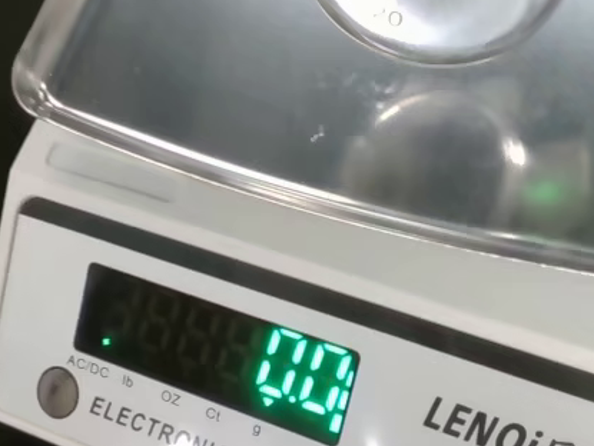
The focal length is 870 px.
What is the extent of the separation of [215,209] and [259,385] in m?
0.046

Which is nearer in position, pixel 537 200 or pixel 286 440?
pixel 537 200

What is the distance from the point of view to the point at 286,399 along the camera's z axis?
8.63 inches

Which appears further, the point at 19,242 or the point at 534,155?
the point at 19,242

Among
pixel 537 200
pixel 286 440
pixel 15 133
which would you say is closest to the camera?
pixel 537 200

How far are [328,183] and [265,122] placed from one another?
23 millimetres

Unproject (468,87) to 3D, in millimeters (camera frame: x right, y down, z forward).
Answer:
(41, -32, 211)

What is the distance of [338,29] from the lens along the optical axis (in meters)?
0.222

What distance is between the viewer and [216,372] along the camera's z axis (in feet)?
0.735

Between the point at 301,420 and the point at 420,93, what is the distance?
3.37 inches

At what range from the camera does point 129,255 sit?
226 mm

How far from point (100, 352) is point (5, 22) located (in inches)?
5.73

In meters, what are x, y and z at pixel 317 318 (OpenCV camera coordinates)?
(0.005, 0.023, 0.214)

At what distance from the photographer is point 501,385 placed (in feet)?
0.664

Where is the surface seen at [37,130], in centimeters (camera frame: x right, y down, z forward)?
(-7.0, -2.5, 23.4)

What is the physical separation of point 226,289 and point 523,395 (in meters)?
0.074

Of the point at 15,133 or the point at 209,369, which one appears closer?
the point at 209,369

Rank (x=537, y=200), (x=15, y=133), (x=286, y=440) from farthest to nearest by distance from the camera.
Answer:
(x=15, y=133), (x=286, y=440), (x=537, y=200)

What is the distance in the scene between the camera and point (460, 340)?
204 mm

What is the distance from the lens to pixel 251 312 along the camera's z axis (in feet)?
0.719

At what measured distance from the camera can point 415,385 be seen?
0.208 metres

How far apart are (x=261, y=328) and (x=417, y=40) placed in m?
0.081

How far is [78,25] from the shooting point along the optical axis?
8.83 inches
